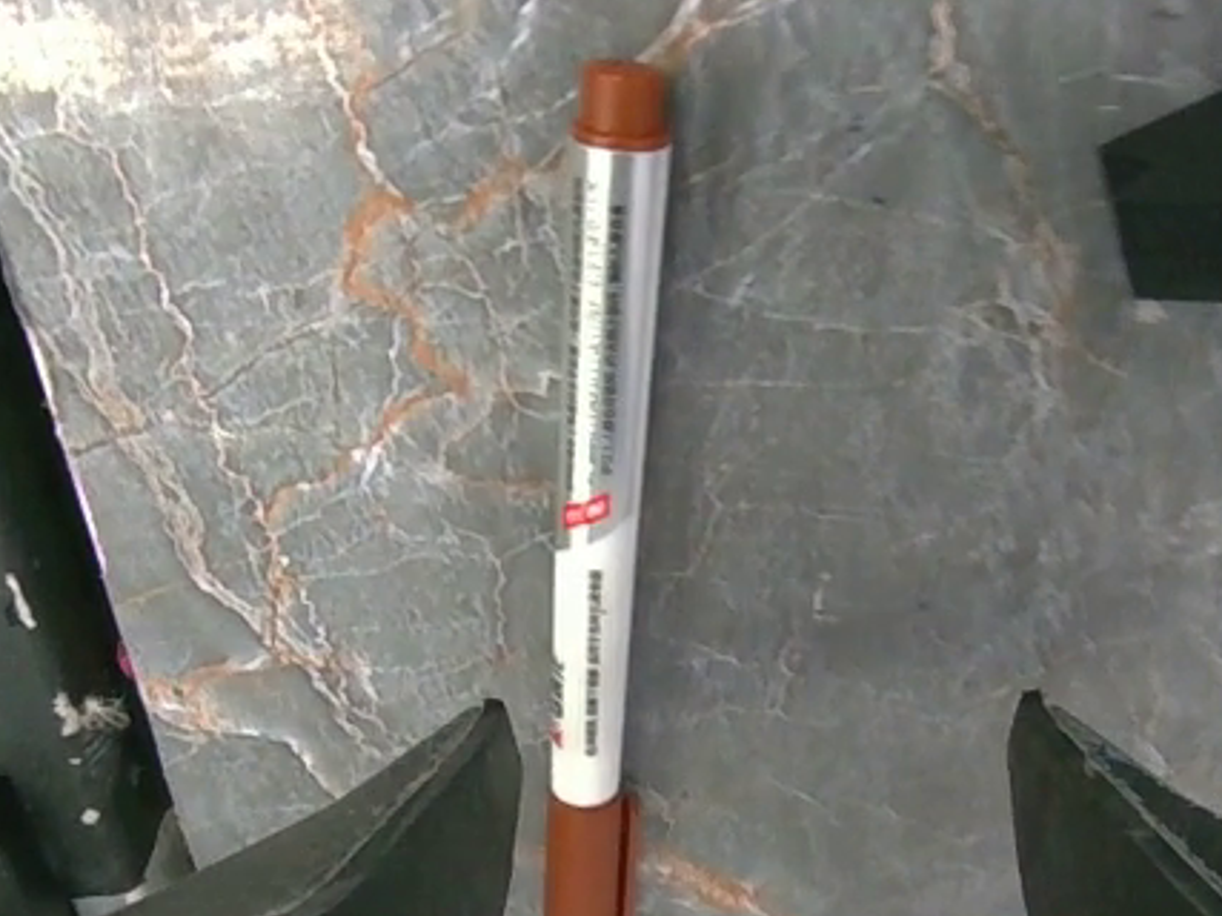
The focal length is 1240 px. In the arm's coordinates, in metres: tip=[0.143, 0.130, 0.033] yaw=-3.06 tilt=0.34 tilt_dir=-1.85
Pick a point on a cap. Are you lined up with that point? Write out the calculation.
Cap: pixel (585, 900)
Where the gripper would land: (741, 597)
Error right in the picture ≈ -0.026 m
Error up in the picture ≈ -0.048 m
Picture right, in the arm's axes = (cos(yaw), sin(yaw)) = (cos(-3.06), sin(-3.06)) = (-0.997, -0.082)
Picture up, in the arm's axes = (-sin(yaw), cos(yaw)) = (0.082, -0.997)
Move = error right · picture right + error up · picture up = -0.026 · (-0.997, -0.082) + (-0.048) · (0.082, -0.997) = (0.022, 0.050) m
New position = tip + move = (0.143, 0.130) + (0.022, 0.050) = (0.165, 0.180) m
Length of the move = √(0.022² + 0.050²) = 0.055 m
Lined up (within 0.02 m)? 0.055 ≥ 0.02, so no
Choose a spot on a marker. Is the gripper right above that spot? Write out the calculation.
Marker: pixel (619, 121)
Where the gripper would land: (741, 597)
Error right in the picture ≈ -0.013 m
Error up in the picture ≈ 0.066 m
Picture right, in the arm's axes = (cos(yaw), sin(yaw)) = (cos(-3.06), sin(-3.06)) = (-0.997, -0.082)
Picture up, in the arm's axes = (-sin(yaw), cos(yaw)) = (0.082, -0.997)
Move = error right · picture right + error up · picture up = -0.013 · (-0.997, -0.082) + 0.066 · (0.082, -0.997) = (0.018, -0.065) m
New position = tip + move = (0.143, 0.130) + (0.018, -0.065) = (0.161, 0.065) m
Length of the move = √(0.018² + (-0.065)²) = 0.067 m
Lined up (within 0.02 m)? 0.067 ≥ 0.02, so no
